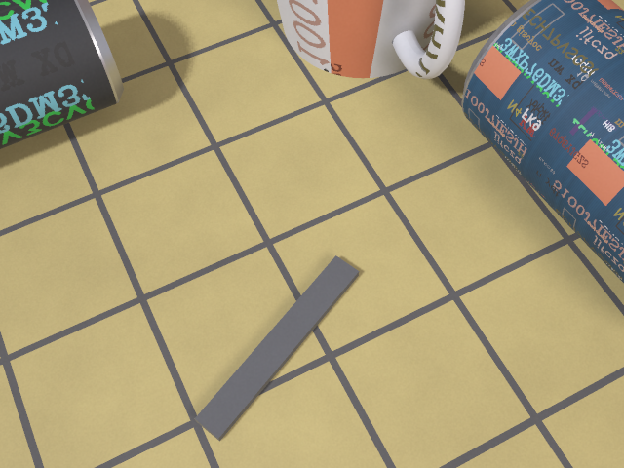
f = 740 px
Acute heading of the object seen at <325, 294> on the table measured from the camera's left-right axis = 52 degrees
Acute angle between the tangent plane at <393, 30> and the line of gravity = 5 degrees
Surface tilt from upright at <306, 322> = 89 degrees
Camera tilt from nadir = 30 degrees
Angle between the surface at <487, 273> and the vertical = 90 degrees
